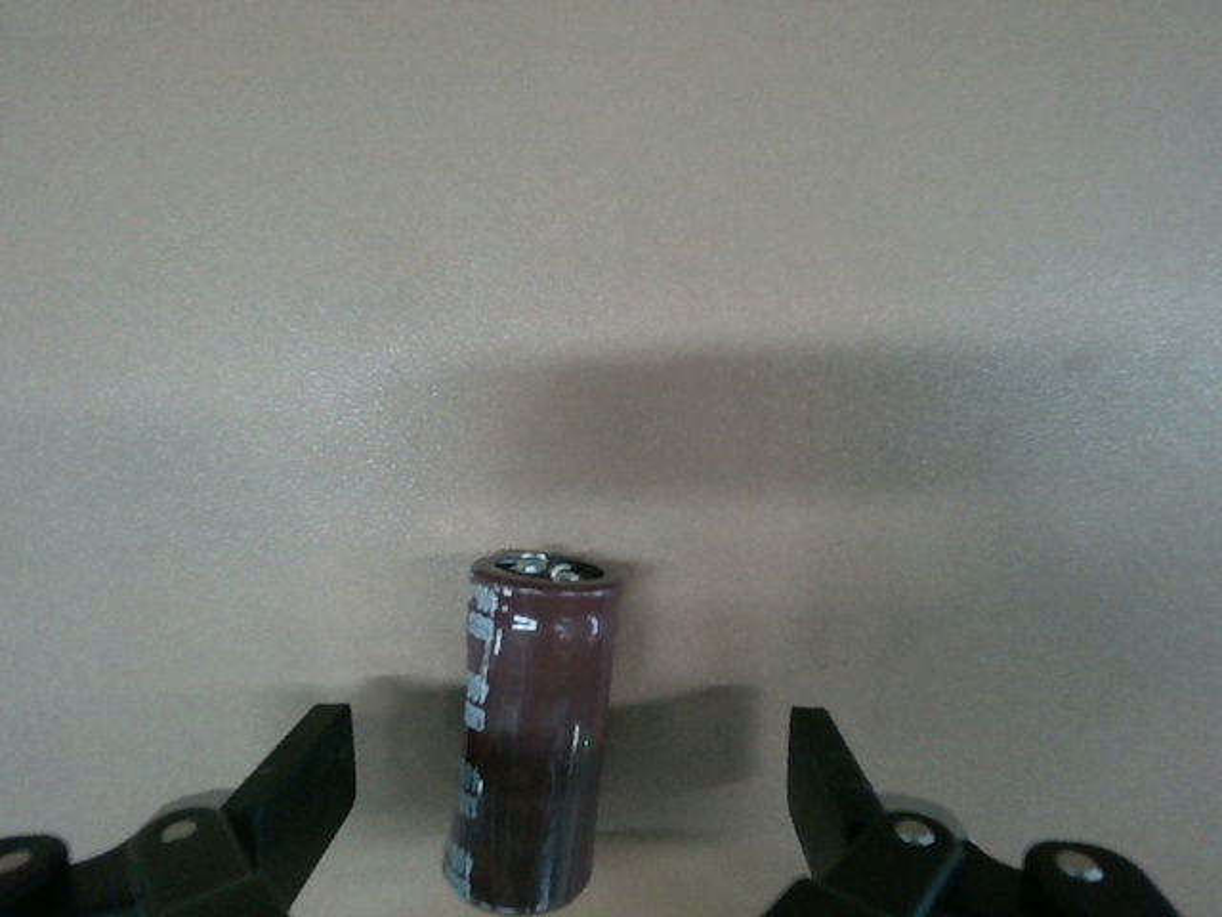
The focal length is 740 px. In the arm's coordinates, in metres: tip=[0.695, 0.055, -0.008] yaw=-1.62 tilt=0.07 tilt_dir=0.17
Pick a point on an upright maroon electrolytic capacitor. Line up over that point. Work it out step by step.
Upright maroon electrolytic capacitor: pixel (529, 753)
Going straight down, the gripper lands at: (570, 746)
Error right in the picture ≈ -0.005 m
Error up in the picture ≈ 0.011 m
Picture right, in the arm's axes = (cos(yaw), sin(yaw)) = (cos(-1.62), sin(-1.62)) = (-0.049, -0.999)
Picture up, in the arm's axes = (-sin(yaw), cos(yaw)) = (0.999, -0.049)
Move = error right * picture right + error up * picture up = -0.005 * (-0.049, -0.999) + 0.011 * (0.999, -0.049) = (0.011, 0.004) m
Goal = tip + move = (0.695, 0.055) + (0.011, 0.004) = (0.706, 0.059) m
Distance to move = sqrt(0.011^2 + 0.004^2) = 0.012 m
Lined up already (within 0.02 m)? 0.012 < 0.02, so yes
